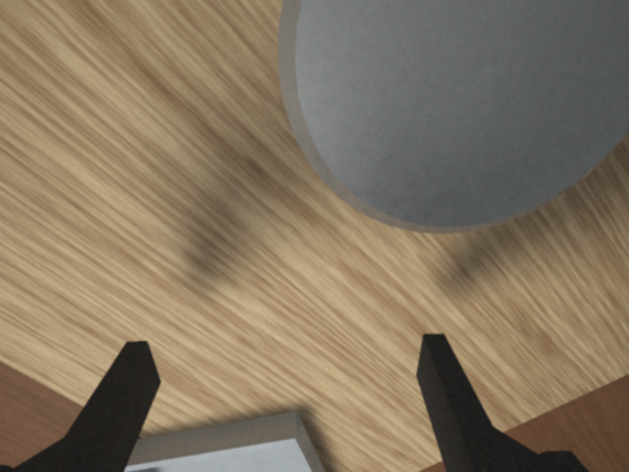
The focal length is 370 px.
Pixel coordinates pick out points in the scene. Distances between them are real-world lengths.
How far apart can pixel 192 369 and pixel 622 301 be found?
0.607ft

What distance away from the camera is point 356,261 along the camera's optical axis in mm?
143

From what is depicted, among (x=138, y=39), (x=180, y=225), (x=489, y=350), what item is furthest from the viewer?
(x=489, y=350)

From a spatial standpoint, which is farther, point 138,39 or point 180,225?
point 180,225

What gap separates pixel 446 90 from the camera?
0.082 meters

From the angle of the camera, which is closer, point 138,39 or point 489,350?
point 138,39

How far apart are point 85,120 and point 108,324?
0.282 ft

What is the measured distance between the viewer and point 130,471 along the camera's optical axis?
7.52 inches

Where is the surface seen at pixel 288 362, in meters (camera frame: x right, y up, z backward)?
(-0.012, -0.058, -0.168)

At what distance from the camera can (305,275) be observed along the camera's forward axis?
5.75 inches

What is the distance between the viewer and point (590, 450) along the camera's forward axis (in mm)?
198

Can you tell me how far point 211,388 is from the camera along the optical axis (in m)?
0.177

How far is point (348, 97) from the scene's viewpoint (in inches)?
3.24

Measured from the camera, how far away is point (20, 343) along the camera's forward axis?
16.5 centimetres

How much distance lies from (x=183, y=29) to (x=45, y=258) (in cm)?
10.2

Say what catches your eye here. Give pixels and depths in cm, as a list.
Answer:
- can [465, 90]: 8.1 cm

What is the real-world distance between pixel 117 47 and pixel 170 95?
1.8 cm

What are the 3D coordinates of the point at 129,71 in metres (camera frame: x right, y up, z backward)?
(-0.055, 0.049, -0.113)
